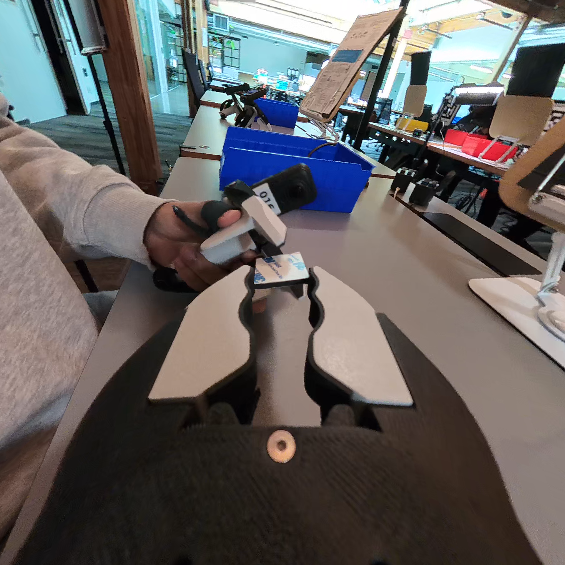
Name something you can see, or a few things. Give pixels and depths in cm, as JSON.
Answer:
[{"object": "grey sleeve", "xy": [76, 214], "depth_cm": 23.0}, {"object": "grey table", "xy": [397, 269], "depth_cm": 38.0}, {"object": "blue bin", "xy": [250, 168], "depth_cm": 41.9}]

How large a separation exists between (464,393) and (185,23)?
6.50 m

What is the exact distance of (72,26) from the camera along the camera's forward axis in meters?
1.03

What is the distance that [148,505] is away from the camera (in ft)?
0.14

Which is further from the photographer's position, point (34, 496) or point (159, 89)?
point (159, 89)

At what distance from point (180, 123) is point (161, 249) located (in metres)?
5.28

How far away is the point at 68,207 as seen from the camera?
23.2 cm

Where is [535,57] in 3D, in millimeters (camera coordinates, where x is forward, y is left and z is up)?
(1277, -1363, 1214)

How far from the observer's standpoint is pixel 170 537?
39 mm

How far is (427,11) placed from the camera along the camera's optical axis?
4799 millimetres

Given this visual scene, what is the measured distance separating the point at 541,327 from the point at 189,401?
446mm

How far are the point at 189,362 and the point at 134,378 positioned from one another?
15 millimetres

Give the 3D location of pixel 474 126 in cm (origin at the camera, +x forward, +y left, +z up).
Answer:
(231.5, -187.3, 151.9)

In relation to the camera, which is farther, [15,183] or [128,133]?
[128,133]

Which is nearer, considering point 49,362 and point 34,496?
point 34,496

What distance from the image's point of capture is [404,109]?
7.788ft

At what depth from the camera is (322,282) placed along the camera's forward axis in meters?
0.11

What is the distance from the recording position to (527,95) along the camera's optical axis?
138.1 cm
